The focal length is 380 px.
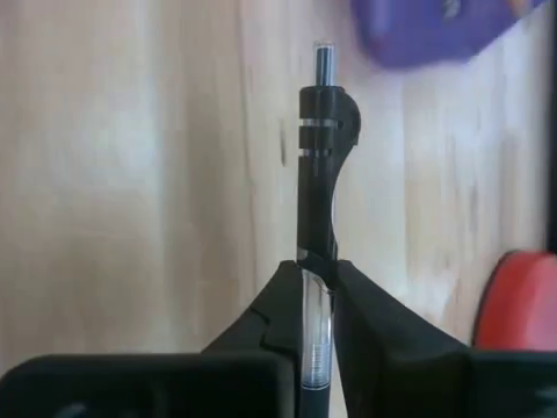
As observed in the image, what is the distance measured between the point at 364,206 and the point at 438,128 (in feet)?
0.256

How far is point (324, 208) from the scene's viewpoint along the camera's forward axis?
9.3cm

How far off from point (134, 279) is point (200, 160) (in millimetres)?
42

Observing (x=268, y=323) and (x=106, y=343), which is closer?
(x=268, y=323)

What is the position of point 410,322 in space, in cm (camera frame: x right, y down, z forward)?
(2.4, 2.1, 6.9)

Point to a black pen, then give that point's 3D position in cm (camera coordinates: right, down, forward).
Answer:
(318, 139), at (1.0, -1.7, 9.0)

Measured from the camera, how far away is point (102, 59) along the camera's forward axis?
10.3cm

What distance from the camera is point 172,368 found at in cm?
3.5

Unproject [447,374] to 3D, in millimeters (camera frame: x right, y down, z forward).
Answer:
(19, 18, 41)

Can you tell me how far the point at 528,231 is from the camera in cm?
31.2

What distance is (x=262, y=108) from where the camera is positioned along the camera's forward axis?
13.7cm

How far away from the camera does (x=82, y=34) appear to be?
0.326 feet

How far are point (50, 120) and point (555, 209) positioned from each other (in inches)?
15.37

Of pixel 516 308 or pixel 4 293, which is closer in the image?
pixel 4 293

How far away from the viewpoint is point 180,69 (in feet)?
0.383

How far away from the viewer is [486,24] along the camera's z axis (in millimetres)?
180

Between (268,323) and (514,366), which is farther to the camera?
(268,323)

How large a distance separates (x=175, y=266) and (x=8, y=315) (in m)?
0.044
